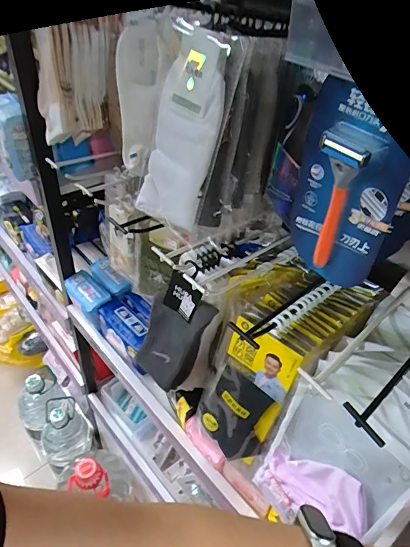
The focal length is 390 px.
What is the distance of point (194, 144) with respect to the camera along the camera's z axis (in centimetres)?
41.4

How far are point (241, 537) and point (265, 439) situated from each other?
0.856ft

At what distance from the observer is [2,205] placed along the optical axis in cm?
132.6

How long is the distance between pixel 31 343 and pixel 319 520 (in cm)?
144.3

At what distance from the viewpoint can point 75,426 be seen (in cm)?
131.0

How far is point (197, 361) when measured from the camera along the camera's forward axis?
0.618m

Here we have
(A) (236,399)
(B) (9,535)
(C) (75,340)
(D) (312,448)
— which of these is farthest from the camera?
(C) (75,340)

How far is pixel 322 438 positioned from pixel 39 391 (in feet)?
3.667

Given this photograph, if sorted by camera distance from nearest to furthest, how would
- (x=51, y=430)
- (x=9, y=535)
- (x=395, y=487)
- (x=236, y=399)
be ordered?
1. (x=9, y=535)
2. (x=395, y=487)
3. (x=236, y=399)
4. (x=51, y=430)

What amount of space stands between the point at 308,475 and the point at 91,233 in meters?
0.891

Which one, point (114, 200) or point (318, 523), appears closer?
point (318, 523)

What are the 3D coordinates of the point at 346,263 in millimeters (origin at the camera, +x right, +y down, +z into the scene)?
(131, -9, 360)

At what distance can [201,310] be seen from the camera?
536 mm

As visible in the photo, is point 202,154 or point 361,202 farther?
point 202,154

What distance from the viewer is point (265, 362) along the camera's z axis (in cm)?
46.9

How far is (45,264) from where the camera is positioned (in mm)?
1037

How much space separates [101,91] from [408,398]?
1.983 ft

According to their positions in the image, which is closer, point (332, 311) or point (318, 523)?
point (318, 523)

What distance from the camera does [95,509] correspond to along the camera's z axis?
248mm

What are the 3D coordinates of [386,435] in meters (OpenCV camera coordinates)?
(0.174, 0.155, 0.373)

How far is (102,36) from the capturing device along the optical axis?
56.9cm

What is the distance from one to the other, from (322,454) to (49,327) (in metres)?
1.119

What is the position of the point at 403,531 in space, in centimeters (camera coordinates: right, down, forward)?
(18.7, 24.3, 36.5)
